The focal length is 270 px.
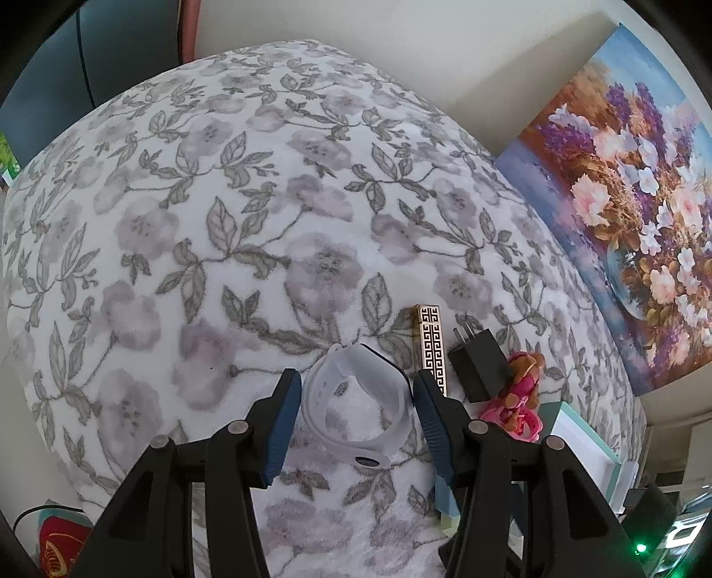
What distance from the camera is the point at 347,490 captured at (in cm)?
16.9

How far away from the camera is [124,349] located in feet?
0.496

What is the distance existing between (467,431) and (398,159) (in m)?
0.313

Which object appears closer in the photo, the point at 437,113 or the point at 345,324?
the point at 345,324

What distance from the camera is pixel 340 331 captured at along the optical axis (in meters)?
0.208

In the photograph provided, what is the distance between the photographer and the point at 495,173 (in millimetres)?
359

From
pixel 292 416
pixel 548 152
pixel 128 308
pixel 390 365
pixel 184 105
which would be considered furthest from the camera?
pixel 548 152

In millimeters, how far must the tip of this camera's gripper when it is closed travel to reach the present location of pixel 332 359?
15

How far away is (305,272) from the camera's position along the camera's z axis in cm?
21.5

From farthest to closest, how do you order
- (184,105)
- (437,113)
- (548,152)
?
(437,113) → (548,152) → (184,105)

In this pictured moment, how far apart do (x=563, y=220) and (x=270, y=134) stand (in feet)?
1.467

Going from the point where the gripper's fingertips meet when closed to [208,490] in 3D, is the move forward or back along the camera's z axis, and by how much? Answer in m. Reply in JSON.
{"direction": "back", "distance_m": 0.085}

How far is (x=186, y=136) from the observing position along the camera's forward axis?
0.224m

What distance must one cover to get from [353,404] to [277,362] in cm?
6.4

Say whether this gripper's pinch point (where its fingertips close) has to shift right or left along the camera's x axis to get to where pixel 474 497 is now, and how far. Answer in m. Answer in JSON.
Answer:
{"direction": "right", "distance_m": 0.027}

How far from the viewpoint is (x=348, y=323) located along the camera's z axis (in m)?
0.212

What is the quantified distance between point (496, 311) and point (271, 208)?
24.5 centimetres

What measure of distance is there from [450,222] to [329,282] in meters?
0.160

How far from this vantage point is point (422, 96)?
414mm

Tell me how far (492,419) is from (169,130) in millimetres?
461

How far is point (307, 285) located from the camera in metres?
0.212

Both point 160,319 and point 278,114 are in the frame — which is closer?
point 160,319

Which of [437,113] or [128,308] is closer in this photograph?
[128,308]

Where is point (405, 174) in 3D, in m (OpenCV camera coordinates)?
(0.059, -0.152, 0.288)

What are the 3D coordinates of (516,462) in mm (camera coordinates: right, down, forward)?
(47, 45, 59)

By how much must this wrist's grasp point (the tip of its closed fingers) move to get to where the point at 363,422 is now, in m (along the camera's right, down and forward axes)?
(0.006, 0.052, 0.060)

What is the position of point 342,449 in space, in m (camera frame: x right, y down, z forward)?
(-0.005, 0.063, 0.107)
